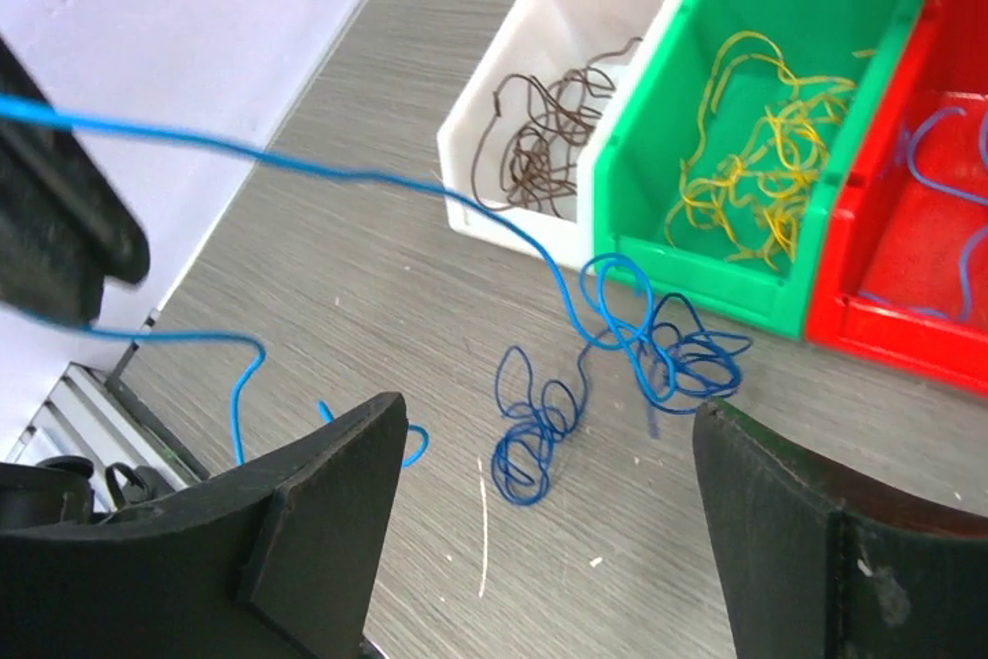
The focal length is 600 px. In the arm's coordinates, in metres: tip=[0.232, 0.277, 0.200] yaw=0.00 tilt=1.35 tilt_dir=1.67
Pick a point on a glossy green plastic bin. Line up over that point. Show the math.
Glossy green plastic bin: pixel (819, 30)
Spot straight below the gripper: (705, 518)
Gap right in the picture ≈ 0.103 m
Gap up in the picture ≈ 0.244 m
Picture right, in the arm's axes = (cos(yaw), sin(yaw)) = (cos(0.00), sin(0.00)) = (1.000, 0.000)
Picture up, in the arm's axes = (-sin(yaw), cos(yaw)) = (0.000, 1.000)
Move = gap right × picture right + gap up × picture up = 0.103 × (1.000, 0.000) + 0.244 × (0.000, 1.000) = (0.103, 0.244) m
New position = tip + move = (0.232, 0.277) + (0.103, 0.244) = (0.335, 0.521) m
Distance to move = √(0.103² + 0.244²) = 0.265 m
Lined up already (within 0.02 m)? 0.265 ≥ 0.02, so no
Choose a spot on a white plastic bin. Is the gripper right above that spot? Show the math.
White plastic bin: pixel (553, 33)
Spot straight below the gripper: (705, 518)
Gap right in the picture ≈ -0.055 m
Gap up in the picture ≈ 0.323 m
Picture right, in the arm's axes = (cos(yaw), sin(yaw)) = (cos(0.00), sin(0.00)) = (1.000, 0.000)
Picture up, in the arm's axes = (-sin(yaw), cos(yaw)) = (0.000, 1.000)
Move = gap right × picture right + gap up × picture up = -0.055 × (1.000, 0.000) + 0.323 × (0.000, 1.000) = (-0.055, 0.323) m
New position = tip + move = (0.232, 0.277) + (-0.055, 0.323) = (0.177, 0.600) m
Distance to move = √((-0.055)² + 0.323²) = 0.328 m
Lined up (within 0.02 m)? 0.328 ≥ 0.02, so no
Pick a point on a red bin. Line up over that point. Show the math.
Red bin: pixel (981, 280)
Spot straight below the gripper: (705, 518)
Gap right in the picture ≈ 0.146 m
Gap up in the picture ≈ 0.098 m
Picture right, in the arm's axes = (cos(yaw), sin(yaw)) = (cos(0.00), sin(0.00)) = (1.000, 0.000)
Picture up, in the arm's axes = (-sin(yaw), cos(yaw)) = (0.000, 1.000)
Move = gap right × picture right + gap up × picture up = 0.146 × (1.000, 0.000) + 0.098 × (0.000, 1.000) = (0.146, 0.098) m
New position = tip + move = (0.232, 0.277) + (0.146, 0.098) = (0.378, 0.375) m
Distance to move = √(0.146² + 0.098²) = 0.176 m
Lined up already (within 0.02 m)? 0.176 ≥ 0.02, so no
